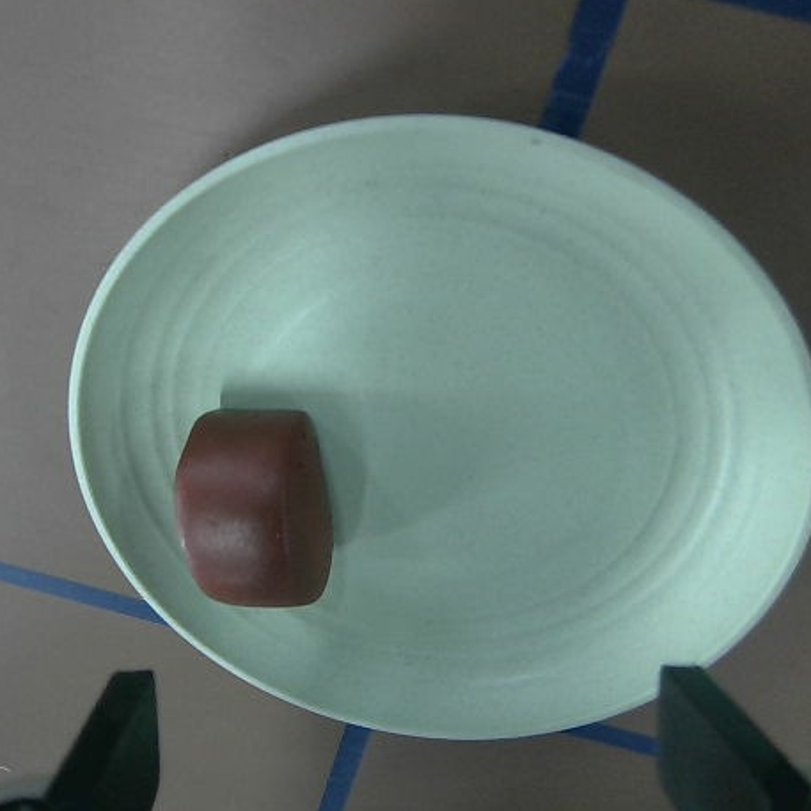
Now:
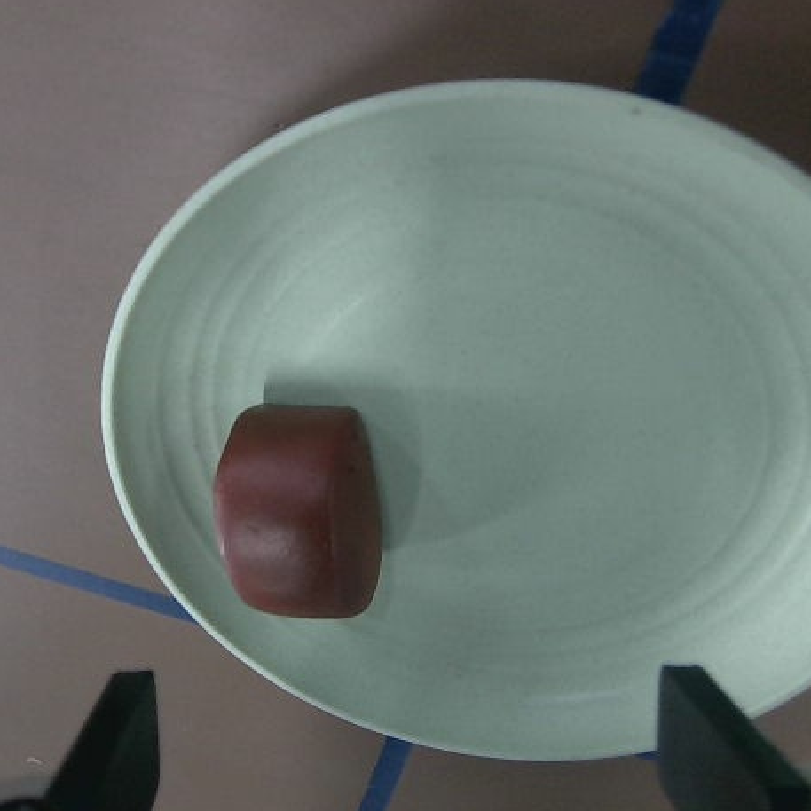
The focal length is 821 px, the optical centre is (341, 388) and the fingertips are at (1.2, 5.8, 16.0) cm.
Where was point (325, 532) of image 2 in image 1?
[278, 524]
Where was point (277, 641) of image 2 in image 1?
[237, 634]
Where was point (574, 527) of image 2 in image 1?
[507, 518]
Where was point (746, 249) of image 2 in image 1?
[643, 261]
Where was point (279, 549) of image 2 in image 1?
[235, 540]
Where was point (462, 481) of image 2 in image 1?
[404, 478]
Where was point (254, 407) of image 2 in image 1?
[211, 412]
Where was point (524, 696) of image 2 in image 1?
[469, 680]
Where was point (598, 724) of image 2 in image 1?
[538, 704]
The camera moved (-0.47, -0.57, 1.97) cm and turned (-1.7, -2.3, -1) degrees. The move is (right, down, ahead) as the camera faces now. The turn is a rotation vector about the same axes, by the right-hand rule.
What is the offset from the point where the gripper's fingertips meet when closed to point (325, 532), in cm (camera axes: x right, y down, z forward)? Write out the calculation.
Match in image 1: (278, 524)
Lens distortion: small
With the camera's turn undone = (278, 524) rotated by (1.7, 2.3, 1) degrees = (309, 498)
Parallax in y = 498 − 532 = -34 px
Pixels from centre = 498 − 388 = 110 px
Depth = (focal length × move down − pixels from centre × move ahead) ÷ parallax = (821 × (-0.57) − 110 × 1.97) ÷ (-34) = (-467.97 − 216.7) ÷ (-34) = -684.67 ÷ (-34) = 20.1 cm
Right of the camera = (x − centre x) × depth ÷ focal length = (325 − 341) × 20.1 ÷ 821 = -0.4 cm
Down from the camera = (y − centre y) × depth ÷ focal length = (532 − 388) × 20.1 ÷ 821 = 3.5 cm
Offset = (right, down, depth) − fingertips = (-0.4, 3.5, 20.1) − (1.2, 5.8, 16.0) = (-1.6, -2.3, 4.1) cm
Between the fingers? no
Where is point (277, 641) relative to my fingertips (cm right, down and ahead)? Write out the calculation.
Match in image 1: (237, 634)
Lens distortion: small
With the camera's turn undone = (237, 634) rotated by (1.7, 2.3, 1) degrees = (267, 605)
Parallax in y = 605 − 641 = -36 px
Pixels from centre = 605 − 388 = 217 px
Depth = (focal length × move down − pixels from centre × move ahead) ÷ parallax = (821 × (-0.57) − 217 × 1.97) ÷ (-36) = (-467.97 − 427.49) ÷ (-36) = -895.46 ÷ (-36) = 24.9 cm
Right of the camera = (x − centre x) × depth ÷ focal length = (277 − 341) × 24.9 ÷ 821 = -1.9 cm
Down from the camera = (y − centre y) × depth ÷ focal length = (641 − 388) × 24.9 ÷ 821 = 7.7 cm
Offset = (right, down, depth) − fingertips = (-1.9, 7.7, 24.9) − (1.2, 5.8, 16.0) = (-3.1, 1.9, 8.9) cm
Between the fingers? no
